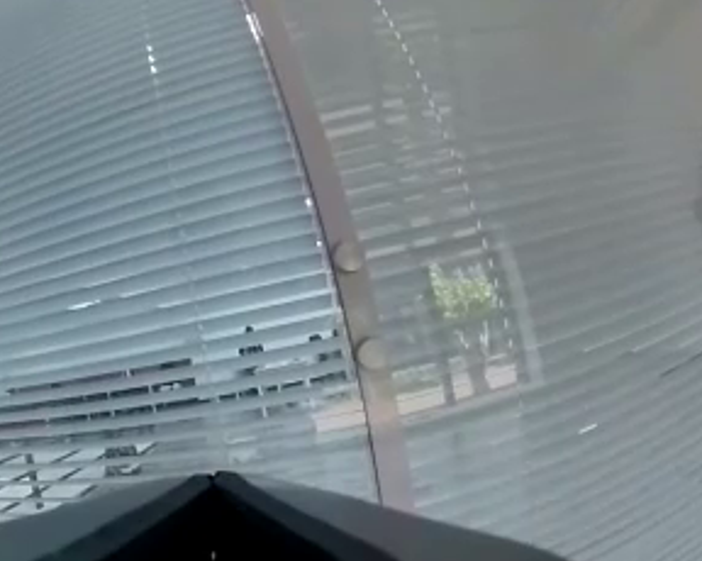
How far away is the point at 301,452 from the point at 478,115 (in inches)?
19.75

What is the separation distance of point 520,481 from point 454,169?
0.401m

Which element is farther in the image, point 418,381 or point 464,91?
point 464,91

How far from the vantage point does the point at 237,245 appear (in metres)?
0.445

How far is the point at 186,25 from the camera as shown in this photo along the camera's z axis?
1.613 ft

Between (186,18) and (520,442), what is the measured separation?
78.1cm

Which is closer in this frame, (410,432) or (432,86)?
(410,432)

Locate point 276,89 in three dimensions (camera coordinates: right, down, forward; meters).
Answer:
(-0.090, -0.271, 0.487)

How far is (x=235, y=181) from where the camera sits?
0.458 m

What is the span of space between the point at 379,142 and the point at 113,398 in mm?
487

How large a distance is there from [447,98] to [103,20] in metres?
0.587

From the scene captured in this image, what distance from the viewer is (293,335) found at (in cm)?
43.7

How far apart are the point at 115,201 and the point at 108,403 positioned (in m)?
0.283

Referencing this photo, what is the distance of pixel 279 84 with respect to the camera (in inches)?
19.28

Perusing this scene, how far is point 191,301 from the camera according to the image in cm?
42.5

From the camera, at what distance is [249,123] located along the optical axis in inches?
18.63

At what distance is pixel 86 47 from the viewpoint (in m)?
0.465

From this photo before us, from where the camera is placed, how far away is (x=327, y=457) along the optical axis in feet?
1.377

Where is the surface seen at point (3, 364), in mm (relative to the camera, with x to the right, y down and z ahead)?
(-489, 123, 363)

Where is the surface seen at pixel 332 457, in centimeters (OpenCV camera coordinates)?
(-1.2, 20.9, 42.1)
